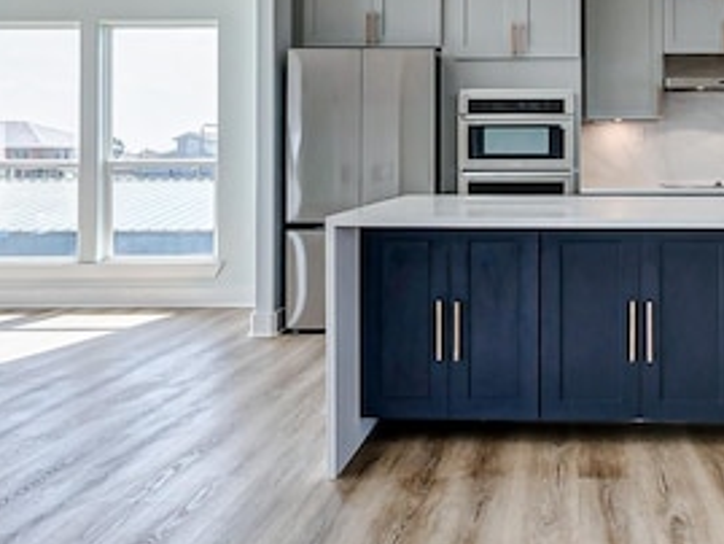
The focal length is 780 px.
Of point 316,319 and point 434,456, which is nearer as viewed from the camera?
point 434,456

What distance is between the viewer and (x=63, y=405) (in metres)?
3.98

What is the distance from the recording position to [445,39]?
5.10 m

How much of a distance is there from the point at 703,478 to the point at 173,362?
9.76 ft

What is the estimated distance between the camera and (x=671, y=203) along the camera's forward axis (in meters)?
3.14

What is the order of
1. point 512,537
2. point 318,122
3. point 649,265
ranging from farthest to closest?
point 318,122
point 649,265
point 512,537

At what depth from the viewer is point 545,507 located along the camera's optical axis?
97.8 inches

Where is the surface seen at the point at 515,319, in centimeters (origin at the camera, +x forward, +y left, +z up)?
(294, -58, -18)

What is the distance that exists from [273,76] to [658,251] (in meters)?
3.07

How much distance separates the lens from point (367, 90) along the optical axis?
499 centimetres

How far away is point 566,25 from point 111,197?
3.63 m

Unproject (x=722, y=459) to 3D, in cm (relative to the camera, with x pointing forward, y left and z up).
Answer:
(270, -129, -68)

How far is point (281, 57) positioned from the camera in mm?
5132

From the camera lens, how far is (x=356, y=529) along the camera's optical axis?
2.50 meters

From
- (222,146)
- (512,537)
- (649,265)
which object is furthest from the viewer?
(222,146)

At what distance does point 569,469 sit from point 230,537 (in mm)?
1090

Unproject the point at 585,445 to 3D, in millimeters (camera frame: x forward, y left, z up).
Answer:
(2956, -852, -653)

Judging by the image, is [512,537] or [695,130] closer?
[512,537]

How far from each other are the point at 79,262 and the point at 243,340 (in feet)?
6.28

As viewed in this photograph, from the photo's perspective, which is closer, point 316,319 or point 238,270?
point 316,319

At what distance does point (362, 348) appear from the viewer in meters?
3.14

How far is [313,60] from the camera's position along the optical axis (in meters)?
5.04

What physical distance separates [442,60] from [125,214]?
273 centimetres
